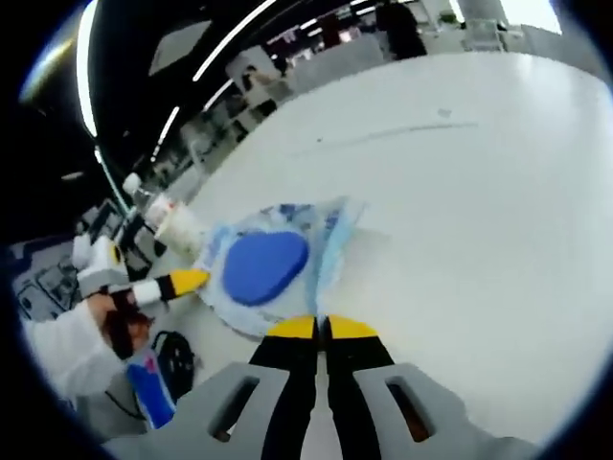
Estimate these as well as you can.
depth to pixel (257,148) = 511 millimetres
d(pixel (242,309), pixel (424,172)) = 198 millimetres
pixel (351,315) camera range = 117 millimetres
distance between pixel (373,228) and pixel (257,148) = 465 millimetres
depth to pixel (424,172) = 157 millimetres
